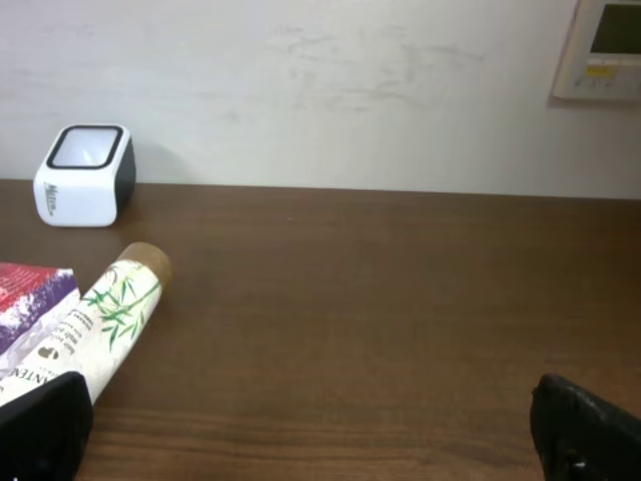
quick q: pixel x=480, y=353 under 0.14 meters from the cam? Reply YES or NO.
NO
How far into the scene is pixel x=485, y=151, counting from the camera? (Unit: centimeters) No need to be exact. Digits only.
61
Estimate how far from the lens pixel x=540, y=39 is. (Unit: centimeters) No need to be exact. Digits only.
54
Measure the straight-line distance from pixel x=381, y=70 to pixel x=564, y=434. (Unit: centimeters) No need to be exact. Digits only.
53
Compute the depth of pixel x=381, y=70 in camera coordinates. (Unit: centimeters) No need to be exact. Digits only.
55
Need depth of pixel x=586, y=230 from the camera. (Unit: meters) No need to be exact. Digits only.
0.56
